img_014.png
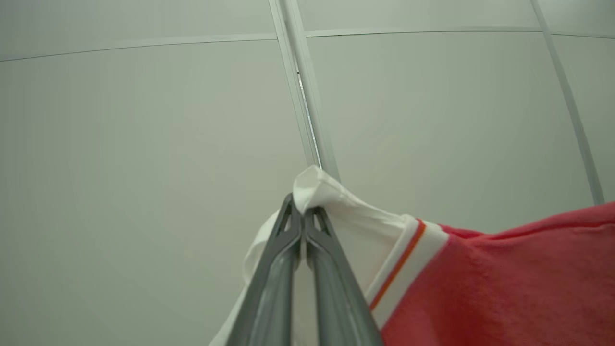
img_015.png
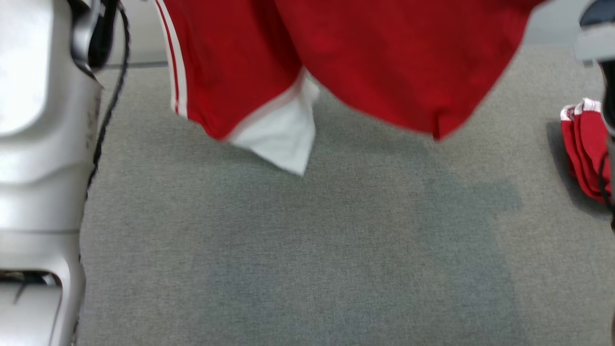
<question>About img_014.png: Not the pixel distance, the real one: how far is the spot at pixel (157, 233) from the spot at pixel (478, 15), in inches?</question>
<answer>44.6 in</answer>
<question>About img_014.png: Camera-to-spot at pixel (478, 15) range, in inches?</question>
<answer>29.4 in</answer>
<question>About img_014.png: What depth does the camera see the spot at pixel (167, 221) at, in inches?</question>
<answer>19.3 in</answer>
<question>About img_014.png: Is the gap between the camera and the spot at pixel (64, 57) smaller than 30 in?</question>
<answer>yes</answer>
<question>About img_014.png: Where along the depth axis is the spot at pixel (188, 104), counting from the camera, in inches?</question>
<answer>20.7 in</answer>
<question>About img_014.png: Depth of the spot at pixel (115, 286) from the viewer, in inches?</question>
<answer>17.7 in</answer>
